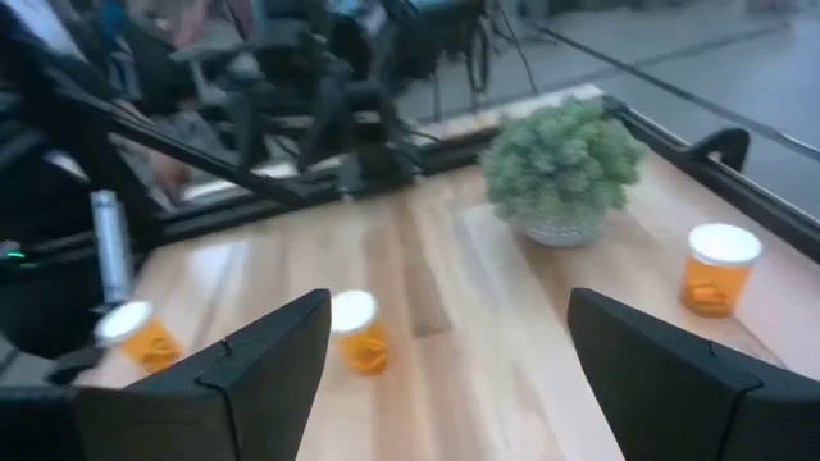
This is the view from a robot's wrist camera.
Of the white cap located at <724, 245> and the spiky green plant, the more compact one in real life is the white cap.
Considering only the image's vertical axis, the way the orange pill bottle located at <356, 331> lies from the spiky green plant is down.
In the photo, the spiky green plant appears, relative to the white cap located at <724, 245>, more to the left.
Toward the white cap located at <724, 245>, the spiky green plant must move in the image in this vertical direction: down.
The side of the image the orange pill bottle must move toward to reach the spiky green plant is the right.
